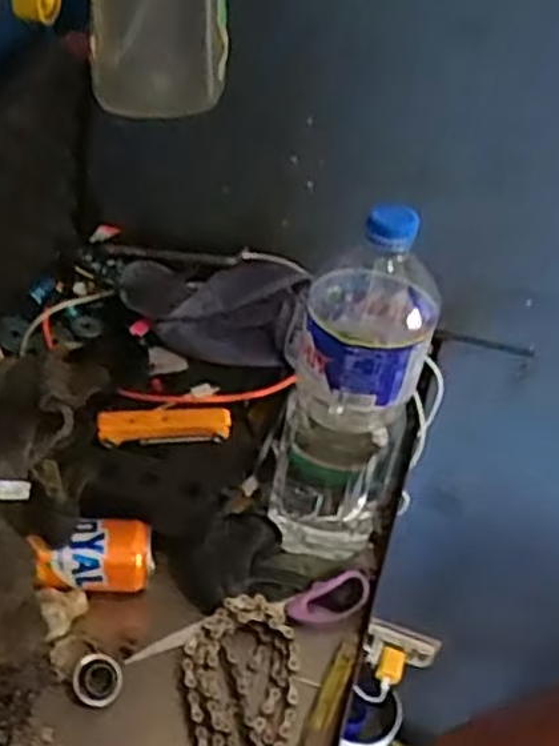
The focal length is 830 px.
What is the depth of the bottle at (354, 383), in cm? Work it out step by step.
Opposite edges: (401, 204), (301, 554)
True size across the view ~ 27.5 cm
Apparent size = sqrt((401 - 301)**2 + (554 - 204)**2) = 364 px
Distance = focal length * true size / apparent size = 830 * 27.5 / 364 = 62.7 cm
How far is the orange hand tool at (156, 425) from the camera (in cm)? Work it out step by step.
Opposite edges: (97, 428), (232, 422)
True size across the view ~ 11.5 cm
Apparent size = sqrt((232 - 97)**2 + (428 - 422)**2) = 135 px
Distance = focal length * true size / apparent size = 830 * 11.5 / 135 = 70.7 cm
